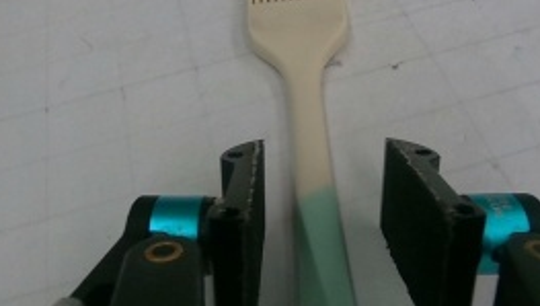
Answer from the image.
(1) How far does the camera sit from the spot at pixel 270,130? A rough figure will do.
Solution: 128 mm, roughly.
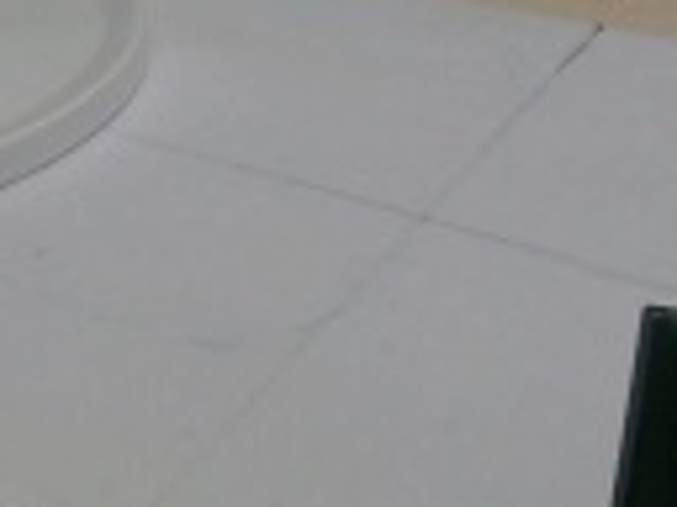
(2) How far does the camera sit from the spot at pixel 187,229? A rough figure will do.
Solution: 289 mm, roughly.
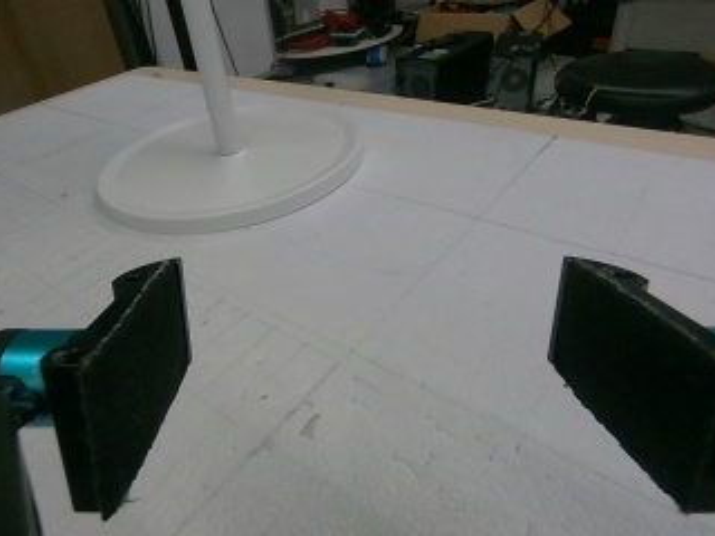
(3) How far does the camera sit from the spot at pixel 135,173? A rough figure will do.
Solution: 363 mm, roughly.
